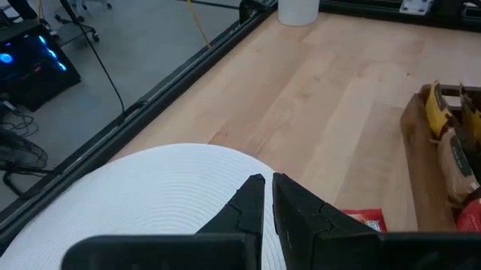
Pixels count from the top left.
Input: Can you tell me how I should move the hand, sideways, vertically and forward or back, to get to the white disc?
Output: Left by 11.7 cm, down by 11.4 cm, forward by 16.6 cm.
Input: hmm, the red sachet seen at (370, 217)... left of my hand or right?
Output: Right.
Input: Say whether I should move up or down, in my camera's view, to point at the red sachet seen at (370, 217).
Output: Down.
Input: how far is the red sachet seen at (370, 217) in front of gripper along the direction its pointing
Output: 11.8 cm.
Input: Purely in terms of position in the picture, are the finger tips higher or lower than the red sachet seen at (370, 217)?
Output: Higher.
